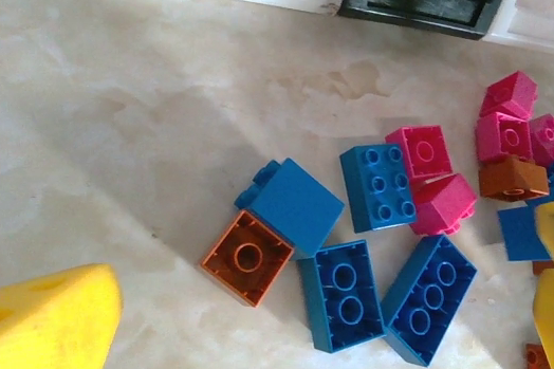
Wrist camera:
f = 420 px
how much do we shift the wrist sideways to center the fingers on the small blue brick at (x=524, y=244)
[cm] Leave out the unit. Count right as positive.
Answer: +12.7
Horizontal alignment with the blue lego at (x=287, y=199) requires moving which way, left or right?
Answer: left
How far forward must the end effector still travel before its fingertips come level with the small blue brick at (x=524, y=244)? [cm] Leave out the unit.
Answer: 14.0
Relative to my fingertips, how far to the side is the orange lego at (x=250, y=255)? [cm] Leave out the unit. Count right as positive.
Answer: -3.6
